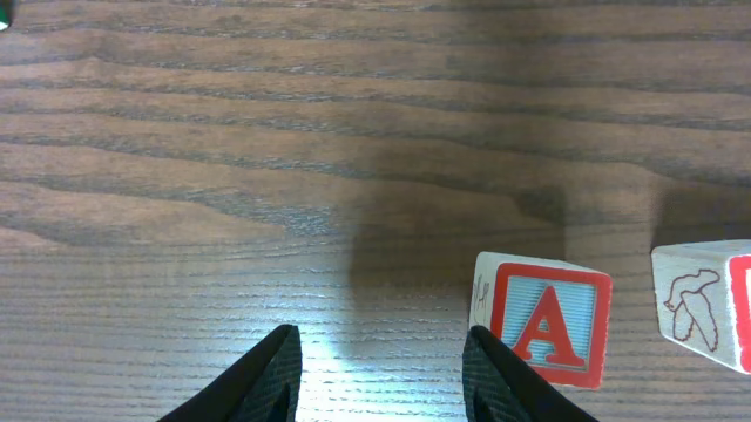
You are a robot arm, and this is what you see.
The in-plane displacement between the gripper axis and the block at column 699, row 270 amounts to 0.09 metres to the right and 0.01 metres up.
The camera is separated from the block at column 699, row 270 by 0.10 metres.
